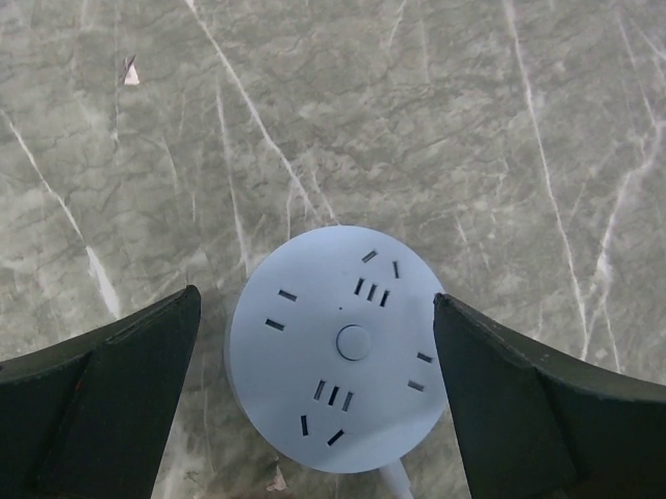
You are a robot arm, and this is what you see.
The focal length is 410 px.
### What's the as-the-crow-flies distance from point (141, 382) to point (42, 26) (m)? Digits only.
0.179

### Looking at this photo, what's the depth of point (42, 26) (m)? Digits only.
0.184

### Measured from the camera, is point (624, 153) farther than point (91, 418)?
yes

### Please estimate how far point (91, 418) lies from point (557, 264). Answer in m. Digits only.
0.251

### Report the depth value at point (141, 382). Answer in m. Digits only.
0.105

